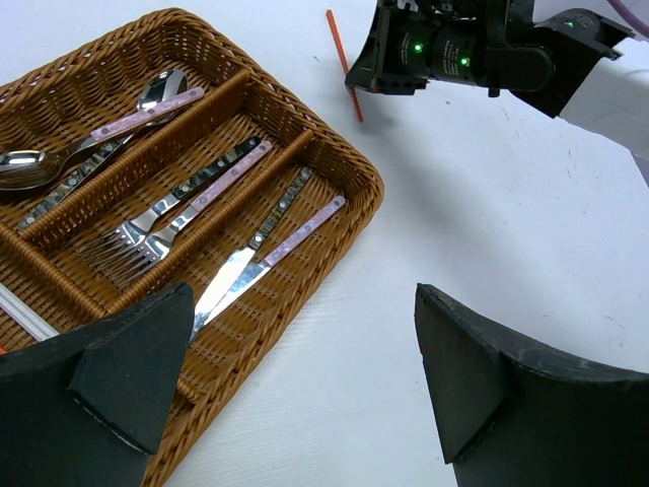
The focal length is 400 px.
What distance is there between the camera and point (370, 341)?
1.327 feet

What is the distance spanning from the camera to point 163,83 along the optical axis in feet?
1.290

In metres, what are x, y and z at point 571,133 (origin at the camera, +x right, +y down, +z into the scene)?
(0.426, -0.190, 0.658)

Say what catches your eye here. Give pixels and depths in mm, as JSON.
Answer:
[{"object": "brown woven wicker cutlery tray", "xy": [366, 191], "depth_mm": 409}, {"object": "thin silver-white chopstick", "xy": [20, 309], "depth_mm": 306}]

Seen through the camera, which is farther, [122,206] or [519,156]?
[519,156]

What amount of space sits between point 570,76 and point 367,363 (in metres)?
0.299

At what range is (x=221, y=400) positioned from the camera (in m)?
0.285

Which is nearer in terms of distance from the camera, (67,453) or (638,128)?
(67,453)

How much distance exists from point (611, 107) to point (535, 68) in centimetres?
6.2

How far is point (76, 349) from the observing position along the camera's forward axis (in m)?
0.083

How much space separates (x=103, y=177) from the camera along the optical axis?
31.7cm

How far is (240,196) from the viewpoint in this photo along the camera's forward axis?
34.7cm

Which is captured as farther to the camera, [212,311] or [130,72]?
[130,72]

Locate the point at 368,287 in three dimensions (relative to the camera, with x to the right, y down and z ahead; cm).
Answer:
(5.5, 4.3, 42.6)

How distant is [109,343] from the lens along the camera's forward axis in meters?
0.090

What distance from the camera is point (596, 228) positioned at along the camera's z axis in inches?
23.20

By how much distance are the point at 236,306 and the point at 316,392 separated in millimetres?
108

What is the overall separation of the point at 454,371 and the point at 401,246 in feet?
1.193
